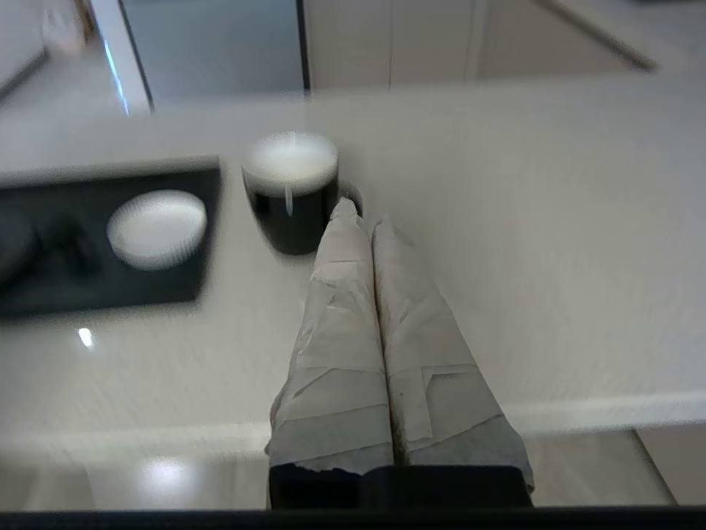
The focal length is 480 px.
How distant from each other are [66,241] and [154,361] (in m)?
0.190

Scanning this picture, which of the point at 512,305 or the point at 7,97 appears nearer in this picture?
the point at 512,305

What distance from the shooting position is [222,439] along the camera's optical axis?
33.0 cm

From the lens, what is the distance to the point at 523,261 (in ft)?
1.468

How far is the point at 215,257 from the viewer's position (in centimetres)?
45.4

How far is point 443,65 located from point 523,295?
1.620 m

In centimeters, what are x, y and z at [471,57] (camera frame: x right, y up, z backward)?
(44.5, 78.2, -181.9)

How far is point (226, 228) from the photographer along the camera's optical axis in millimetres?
486

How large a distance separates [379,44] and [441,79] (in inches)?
11.48

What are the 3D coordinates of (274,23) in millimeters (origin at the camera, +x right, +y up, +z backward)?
(-255, 783, -1533)

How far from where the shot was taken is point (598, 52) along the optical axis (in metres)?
1.112

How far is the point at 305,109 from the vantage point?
0.682 m

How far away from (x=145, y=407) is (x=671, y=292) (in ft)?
1.440

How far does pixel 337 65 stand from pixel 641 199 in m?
1.482

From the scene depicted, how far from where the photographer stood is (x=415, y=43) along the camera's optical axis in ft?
5.764

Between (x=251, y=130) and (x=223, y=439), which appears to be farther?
(x=251, y=130)

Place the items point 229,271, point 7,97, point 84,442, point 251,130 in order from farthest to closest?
point 7,97 → point 251,130 → point 229,271 → point 84,442

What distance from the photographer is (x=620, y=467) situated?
117.6cm

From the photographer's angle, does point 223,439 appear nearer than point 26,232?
Yes

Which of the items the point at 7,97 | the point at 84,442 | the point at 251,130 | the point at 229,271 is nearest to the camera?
the point at 84,442

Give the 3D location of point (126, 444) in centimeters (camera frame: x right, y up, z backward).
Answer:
(-16.0, -12.7, -32.5)

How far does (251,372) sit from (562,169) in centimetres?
42.1

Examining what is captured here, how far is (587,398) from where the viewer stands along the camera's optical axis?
346 millimetres
